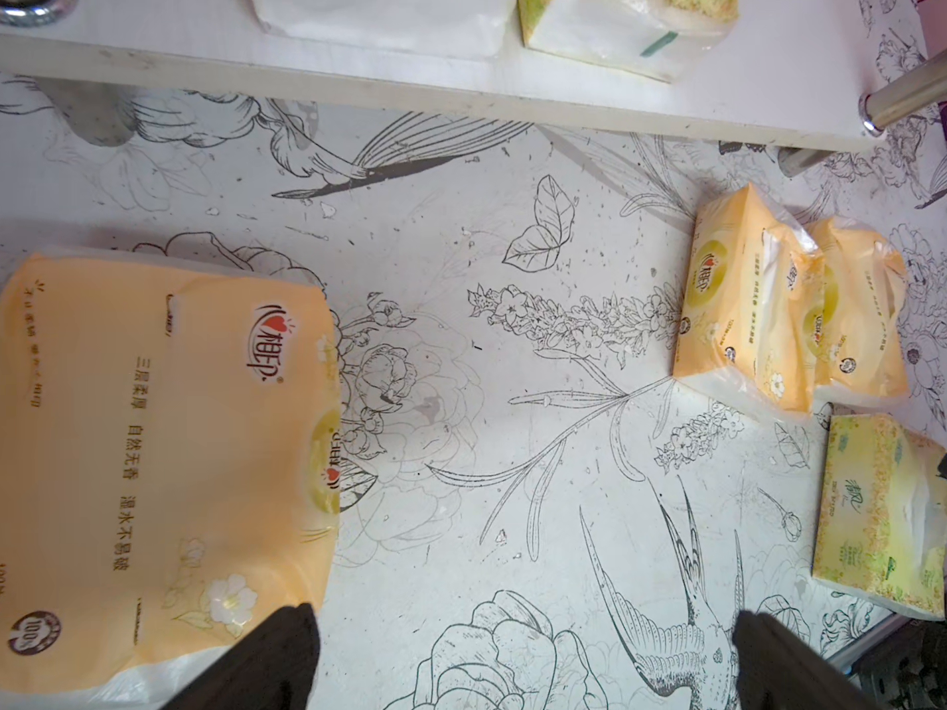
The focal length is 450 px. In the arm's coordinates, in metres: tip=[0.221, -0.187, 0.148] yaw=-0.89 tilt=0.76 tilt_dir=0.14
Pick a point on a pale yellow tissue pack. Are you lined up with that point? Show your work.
Pale yellow tissue pack: at (138, 518)
Spot straight below the gripper: (402, 538)
Offset right in the picture ~ -0.091 m
Offset up in the picture ~ 0.017 m
Picture right, in the arm's axes = (cos(yaw), sin(yaw)) = (cos(-0.89), sin(-0.89)) = (0.629, -0.777)
Picture up, in the arm's axes = (-sin(yaw), cos(yaw)) = (0.777, 0.629)
Move = offset right * picture right + offset up * picture up = -0.091 * (0.629, -0.777) + 0.017 * (0.777, 0.629) = (-0.044, 0.081) m
Target = tip + move = (0.221, -0.187) + (-0.044, 0.081) = (0.177, -0.106) m
Length of the move = sqrt((-0.044)**2 + 0.081**2) = 0.092 m
Lined up (within 0.02 m)? 0.092 >= 0.02, so no
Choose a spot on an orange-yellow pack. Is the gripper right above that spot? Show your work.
Orange-yellow pack: at (753, 283)
Spot straight below the gripper: (402, 538)
Offset right in the picture ~ 0.216 m
Offset up in the picture ~ 0.143 m
Picture right, in the arm's axes = (cos(yaw), sin(yaw)) = (cos(-0.89), sin(-0.89)) = (0.629, -0.777)
Picture up, in the arm's axes = (-sin(yaw), cos(yaw)) = (0.777, 0.629)
Move = offset right * picture right + offset up * picture up = 0.216 * (0.629, -0.777) + 0.143 * (0.777, 0.629) = (0.247, -0.078) m
Target = tip + move = (0.221, -0.187) + (0.247, -0.078) = (0.468, -0.265) m
Length of the move = sqrt(0.247**2 + (-0.078)**2) = 0.259 m
Lined up (within 0.02 m)? 0.259 >= 0.02, so no
